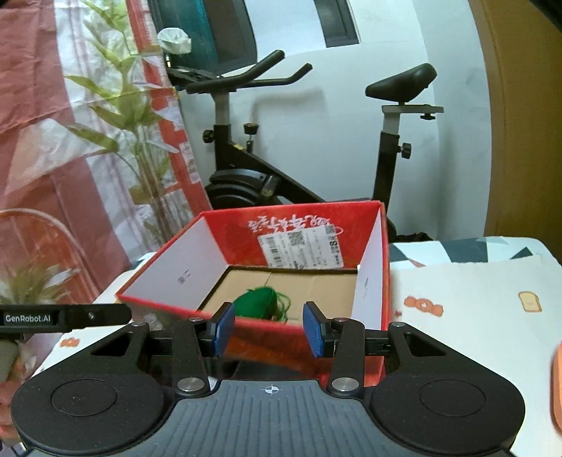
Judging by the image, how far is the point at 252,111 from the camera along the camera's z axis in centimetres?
108.9

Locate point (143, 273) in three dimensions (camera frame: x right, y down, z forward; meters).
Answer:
(-0.173, 0.038, 0.333)

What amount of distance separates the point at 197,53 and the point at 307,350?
1.519m

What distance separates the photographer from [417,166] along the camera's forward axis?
967mm

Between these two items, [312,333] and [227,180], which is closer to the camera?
[312,333]

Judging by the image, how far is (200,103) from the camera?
1.101 metres

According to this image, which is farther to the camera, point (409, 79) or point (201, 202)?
point (201, 202)

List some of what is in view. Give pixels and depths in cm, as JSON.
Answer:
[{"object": "black exercise bike", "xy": [246, 183], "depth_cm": 94.9}, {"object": "plant", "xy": [116, 116], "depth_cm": 55.2}]

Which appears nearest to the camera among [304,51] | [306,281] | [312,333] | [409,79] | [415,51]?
[312,333]

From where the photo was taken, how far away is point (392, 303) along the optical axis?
1.124 feet

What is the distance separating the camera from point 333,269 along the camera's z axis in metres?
0.417

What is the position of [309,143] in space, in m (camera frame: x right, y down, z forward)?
(0.182, -0.448, 1.080)

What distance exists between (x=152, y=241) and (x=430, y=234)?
1191 millimetres

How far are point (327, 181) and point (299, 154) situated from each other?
179 mm

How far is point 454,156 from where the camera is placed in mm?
711

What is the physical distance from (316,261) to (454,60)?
746 mm

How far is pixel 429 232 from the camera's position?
1098mm

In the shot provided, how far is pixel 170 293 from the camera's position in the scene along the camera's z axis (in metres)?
0.367
